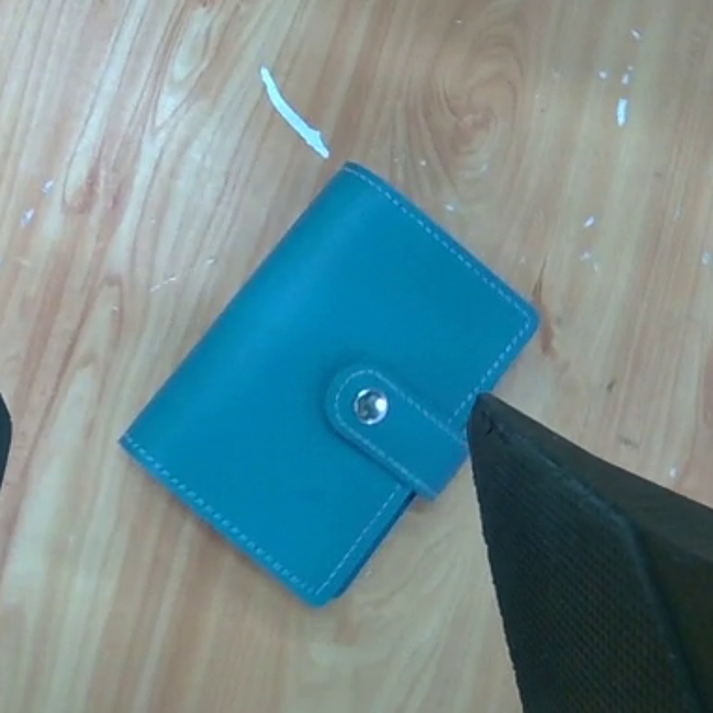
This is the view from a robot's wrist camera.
How wide should I open the fingers to get around the wallet at (x=297, y=430)? (Unit: metres) Number only.
=> 0.104
Estimate the distance that separates the wallet at (x=297, y=430) and the small white scrap at (x=275, y=97). (Unit: metres) Number only.
=> 0.103
